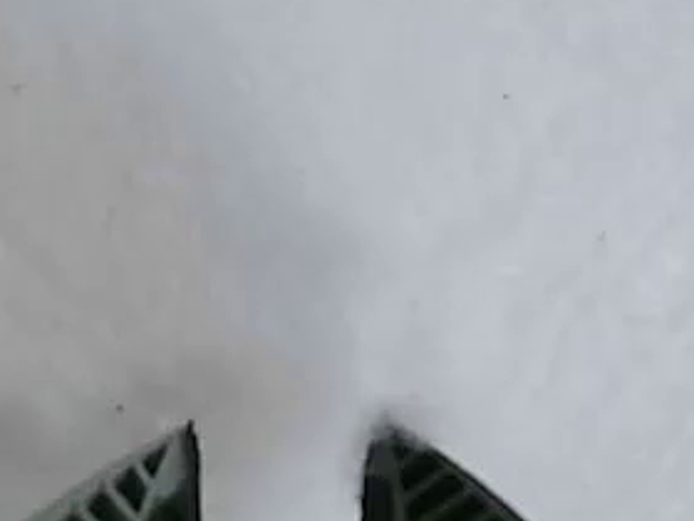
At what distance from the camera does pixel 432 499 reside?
0.113 metres

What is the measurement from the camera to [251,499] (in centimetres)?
13.9

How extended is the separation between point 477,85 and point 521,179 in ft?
0.044

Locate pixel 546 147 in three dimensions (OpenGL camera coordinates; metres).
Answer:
(0.026, 0.015, -0.146)

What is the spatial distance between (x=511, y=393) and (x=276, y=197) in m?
0.039

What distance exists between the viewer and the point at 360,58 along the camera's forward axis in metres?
0.144

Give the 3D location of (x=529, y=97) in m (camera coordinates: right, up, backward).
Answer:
(0.023, 0.021, -0.147)

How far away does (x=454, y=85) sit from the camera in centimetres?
14.6

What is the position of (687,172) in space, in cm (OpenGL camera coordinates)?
(4.4, 1.1, -14.9)

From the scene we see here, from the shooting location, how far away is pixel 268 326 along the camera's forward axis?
0.141m

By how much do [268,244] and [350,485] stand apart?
0.032 meters

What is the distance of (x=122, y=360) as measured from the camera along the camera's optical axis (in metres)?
0.138

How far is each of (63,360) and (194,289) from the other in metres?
0.019

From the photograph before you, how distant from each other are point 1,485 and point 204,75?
5.7cm

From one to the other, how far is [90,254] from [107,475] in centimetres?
3.4

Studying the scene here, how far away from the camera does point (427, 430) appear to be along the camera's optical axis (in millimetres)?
142

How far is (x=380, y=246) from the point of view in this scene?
14.3 cm

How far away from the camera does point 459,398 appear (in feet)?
0.469
